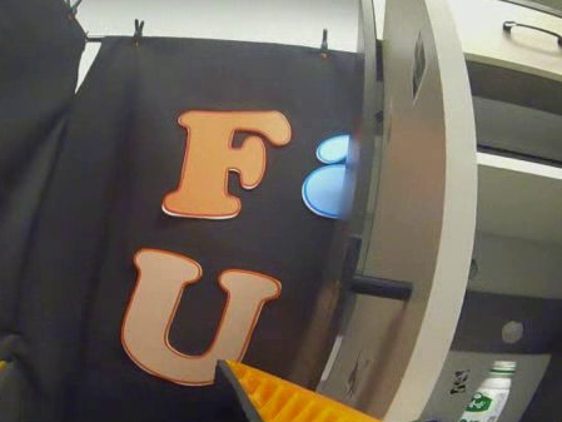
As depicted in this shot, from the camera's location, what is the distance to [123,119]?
0.924 m

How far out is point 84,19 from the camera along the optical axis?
106.2 cm

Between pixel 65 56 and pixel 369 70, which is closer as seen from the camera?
pixel 369 70

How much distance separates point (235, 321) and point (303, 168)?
395 millimetres

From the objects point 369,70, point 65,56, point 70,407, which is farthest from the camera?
point 65,56

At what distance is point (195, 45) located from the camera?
3.310 feet

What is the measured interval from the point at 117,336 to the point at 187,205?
1.188ft

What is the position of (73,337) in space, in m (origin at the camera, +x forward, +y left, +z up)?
(0.767, 0.434, -0.336)

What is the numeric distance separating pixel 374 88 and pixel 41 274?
2.539ft

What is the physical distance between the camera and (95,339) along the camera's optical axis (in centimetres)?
77.5

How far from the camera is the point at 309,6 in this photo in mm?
1598

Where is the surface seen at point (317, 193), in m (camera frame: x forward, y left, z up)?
(0.879, -0.081, 0.041)

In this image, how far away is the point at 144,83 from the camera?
0.962 meters

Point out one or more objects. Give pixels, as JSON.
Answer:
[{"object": "cabinet", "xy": [540, 94]}]

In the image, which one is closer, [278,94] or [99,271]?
[99,271]

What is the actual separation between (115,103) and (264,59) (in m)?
0.418

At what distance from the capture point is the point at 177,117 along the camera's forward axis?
927mm

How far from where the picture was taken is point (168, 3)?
1.534 m
